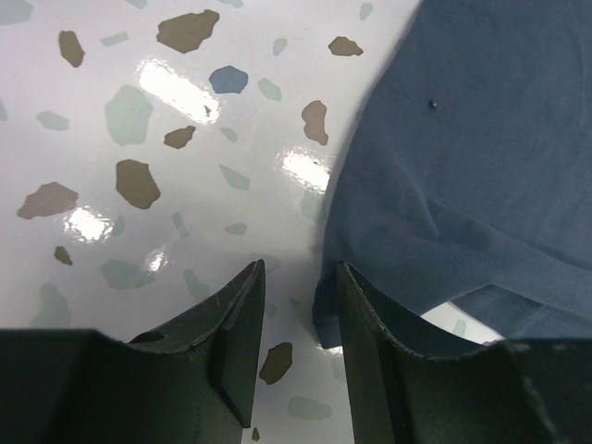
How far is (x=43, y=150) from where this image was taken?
0.14m

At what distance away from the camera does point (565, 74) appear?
0.594 feet

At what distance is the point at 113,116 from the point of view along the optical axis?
14.5 centimetres

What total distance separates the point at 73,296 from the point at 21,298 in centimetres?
1.9

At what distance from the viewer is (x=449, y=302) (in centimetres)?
17.7

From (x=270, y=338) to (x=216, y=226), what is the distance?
55 mm

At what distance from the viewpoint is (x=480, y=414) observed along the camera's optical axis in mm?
38

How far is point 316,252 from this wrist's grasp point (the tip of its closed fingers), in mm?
17

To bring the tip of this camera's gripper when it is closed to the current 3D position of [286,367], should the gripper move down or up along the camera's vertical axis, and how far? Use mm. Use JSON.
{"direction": "down", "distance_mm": 45}

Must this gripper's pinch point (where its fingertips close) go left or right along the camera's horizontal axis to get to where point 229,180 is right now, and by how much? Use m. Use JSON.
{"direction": "left", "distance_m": 0.030}

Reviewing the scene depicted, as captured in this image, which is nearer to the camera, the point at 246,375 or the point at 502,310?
the point at 246,375

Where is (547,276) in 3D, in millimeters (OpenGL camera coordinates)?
(121, -24, -178)

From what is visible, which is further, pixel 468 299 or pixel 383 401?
pixel 468 299

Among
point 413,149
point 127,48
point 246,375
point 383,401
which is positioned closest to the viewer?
point 383,401

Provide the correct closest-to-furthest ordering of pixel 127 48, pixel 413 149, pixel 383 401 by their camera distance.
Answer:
pixel 383 401
pixel 127 48
pixel 413 149

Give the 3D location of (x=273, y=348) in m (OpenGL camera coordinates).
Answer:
(-0.013, -0.054, -0.163)

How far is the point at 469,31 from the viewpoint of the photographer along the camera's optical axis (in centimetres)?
17.0

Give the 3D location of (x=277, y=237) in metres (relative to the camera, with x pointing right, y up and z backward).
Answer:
(-0.012, -0.004, -0.160)

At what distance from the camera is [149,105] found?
148mm

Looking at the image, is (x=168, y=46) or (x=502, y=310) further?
(x=502, y=310)

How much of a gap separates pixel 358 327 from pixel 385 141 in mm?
98

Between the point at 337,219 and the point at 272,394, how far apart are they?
84 mm

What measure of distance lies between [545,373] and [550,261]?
0.594 ft

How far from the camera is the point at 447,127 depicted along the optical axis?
0.561 feet

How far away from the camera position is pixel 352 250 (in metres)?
0.16

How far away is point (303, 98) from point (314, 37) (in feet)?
0.09

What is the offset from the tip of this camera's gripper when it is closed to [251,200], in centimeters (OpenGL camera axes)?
(-2.1, 3.0, -0.8)
